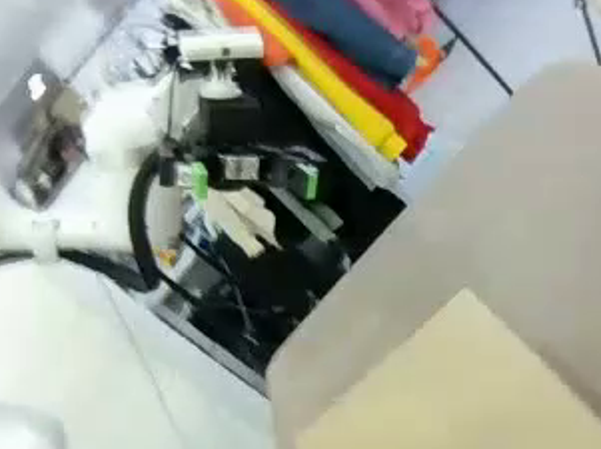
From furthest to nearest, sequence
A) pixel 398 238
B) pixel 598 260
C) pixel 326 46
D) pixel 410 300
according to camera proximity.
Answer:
pixel 326 46 → pixel 398 238 → pixel 410 300 → pixel 598 260

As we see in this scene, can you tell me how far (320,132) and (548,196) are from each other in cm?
130.0

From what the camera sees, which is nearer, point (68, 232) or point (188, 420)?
point (68, 232)

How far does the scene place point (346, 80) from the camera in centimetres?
188.3

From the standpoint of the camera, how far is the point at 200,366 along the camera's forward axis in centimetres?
218.5

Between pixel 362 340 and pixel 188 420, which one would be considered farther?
pixel 188 420

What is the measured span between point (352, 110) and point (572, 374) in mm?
1448

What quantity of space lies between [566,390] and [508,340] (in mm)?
81

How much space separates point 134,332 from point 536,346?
164.6 centimetres

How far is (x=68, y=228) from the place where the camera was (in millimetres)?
840

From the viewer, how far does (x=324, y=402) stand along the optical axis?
798 millimetres

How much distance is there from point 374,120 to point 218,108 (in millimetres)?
1276

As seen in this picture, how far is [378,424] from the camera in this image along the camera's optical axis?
1.616 ft

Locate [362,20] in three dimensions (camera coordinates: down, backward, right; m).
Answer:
(-0.549, -1.898, 0.155)

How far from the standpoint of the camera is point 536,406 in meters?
0.37

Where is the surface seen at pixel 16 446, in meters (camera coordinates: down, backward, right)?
(0.267, -0.838, -0.364)

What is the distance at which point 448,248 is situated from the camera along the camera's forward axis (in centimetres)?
80.7

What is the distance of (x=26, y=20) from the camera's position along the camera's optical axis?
16.061ft

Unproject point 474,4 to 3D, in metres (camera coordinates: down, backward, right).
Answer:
(-1.794, -5.566, 1.351)

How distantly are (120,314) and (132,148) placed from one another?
4.499ft

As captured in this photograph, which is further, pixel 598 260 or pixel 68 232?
pixel 68 232

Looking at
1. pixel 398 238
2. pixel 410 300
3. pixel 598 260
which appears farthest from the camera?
pixel 398 238

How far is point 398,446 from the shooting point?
1.484 ft
